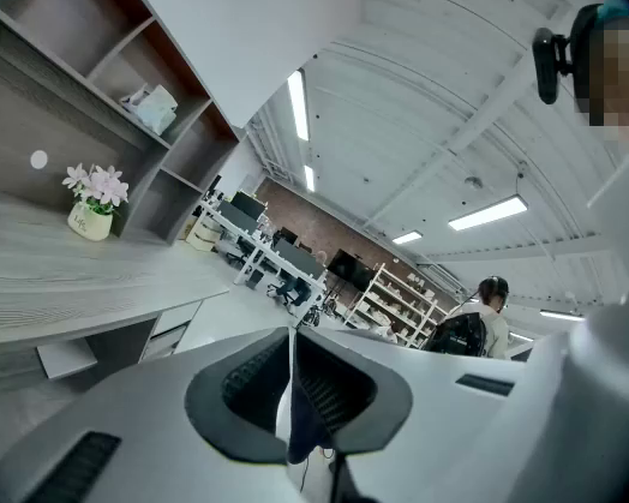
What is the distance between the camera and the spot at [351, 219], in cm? ~504 centimetres
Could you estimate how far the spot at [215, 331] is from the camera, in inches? ~58 inches
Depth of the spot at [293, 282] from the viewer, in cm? ~319 centimetres
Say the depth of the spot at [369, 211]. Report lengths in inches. ~187 inches
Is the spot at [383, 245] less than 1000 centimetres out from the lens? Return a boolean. true
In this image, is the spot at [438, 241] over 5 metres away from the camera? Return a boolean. false
